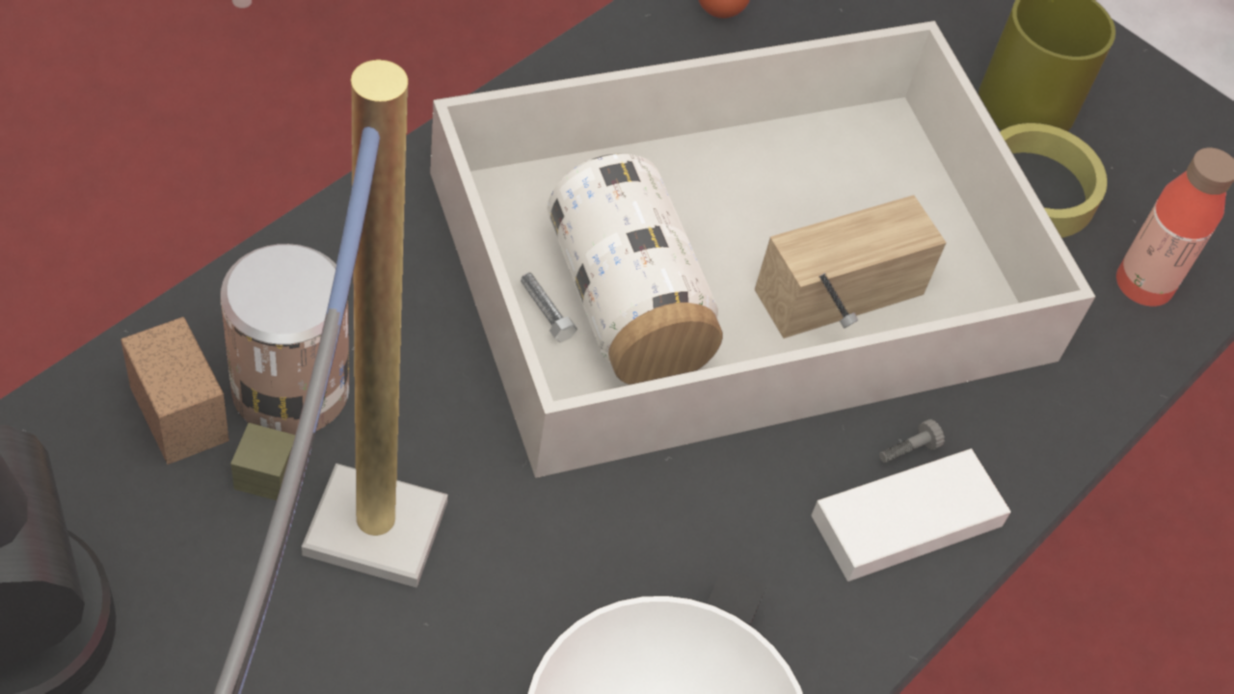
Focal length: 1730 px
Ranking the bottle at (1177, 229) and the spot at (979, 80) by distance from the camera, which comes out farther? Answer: spot at (979, 80)
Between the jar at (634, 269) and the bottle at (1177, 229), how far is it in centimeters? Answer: 37.8
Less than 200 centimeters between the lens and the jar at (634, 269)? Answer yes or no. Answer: Yes.
